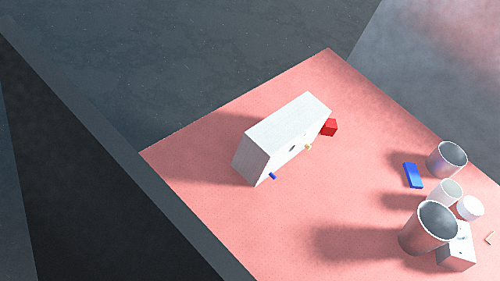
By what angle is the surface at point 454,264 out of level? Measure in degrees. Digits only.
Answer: 90
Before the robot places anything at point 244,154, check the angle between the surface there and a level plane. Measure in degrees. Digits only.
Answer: 90
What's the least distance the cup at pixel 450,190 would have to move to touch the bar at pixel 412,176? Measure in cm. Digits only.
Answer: 1.8
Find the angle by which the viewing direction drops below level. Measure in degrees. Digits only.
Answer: 48
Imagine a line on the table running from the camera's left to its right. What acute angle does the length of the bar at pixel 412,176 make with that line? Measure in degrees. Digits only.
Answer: 86
